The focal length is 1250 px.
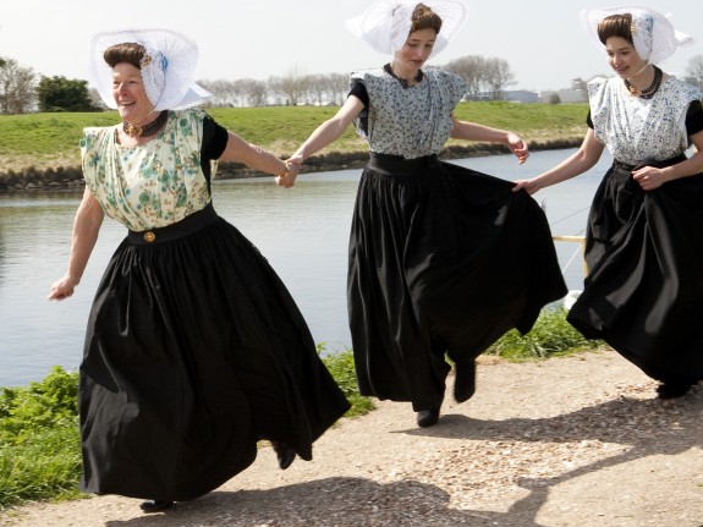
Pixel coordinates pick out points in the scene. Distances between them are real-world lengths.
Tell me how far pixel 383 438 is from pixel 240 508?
3.75 feet

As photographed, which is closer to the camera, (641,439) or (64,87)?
(641,439)

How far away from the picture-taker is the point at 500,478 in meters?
5.18

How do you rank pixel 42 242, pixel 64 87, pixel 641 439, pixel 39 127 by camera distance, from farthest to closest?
1. pixel 64 87
2. pixel 39 127
3. pixel 42 242
4. pixel 641 439

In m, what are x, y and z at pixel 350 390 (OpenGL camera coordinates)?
(-0.01, -0.72, -7.05)

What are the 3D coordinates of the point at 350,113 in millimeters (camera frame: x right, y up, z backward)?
(-6, 702, -5834)

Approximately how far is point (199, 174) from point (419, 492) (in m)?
1.56

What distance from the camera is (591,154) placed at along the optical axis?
20.6 ft

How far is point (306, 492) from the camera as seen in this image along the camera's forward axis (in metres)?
5.21

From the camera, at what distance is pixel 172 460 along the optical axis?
4840mm

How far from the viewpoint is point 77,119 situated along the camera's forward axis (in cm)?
4208

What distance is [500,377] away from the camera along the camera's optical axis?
283 inches

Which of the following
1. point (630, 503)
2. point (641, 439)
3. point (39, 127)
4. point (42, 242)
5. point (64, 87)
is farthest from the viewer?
point (64, 87)

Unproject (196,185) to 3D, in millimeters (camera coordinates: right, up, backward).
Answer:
(-613, 309, -4945)

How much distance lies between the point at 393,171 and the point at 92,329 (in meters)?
1.75

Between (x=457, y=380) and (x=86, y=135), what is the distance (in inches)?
87.9

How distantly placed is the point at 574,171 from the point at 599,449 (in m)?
1.53

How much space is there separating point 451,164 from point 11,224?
60.8 feet

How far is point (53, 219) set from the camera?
24.0m

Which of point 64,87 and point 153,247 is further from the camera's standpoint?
point 64,87

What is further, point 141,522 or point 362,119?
point 362,119

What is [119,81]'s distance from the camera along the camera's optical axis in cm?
491

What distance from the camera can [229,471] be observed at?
500 cm
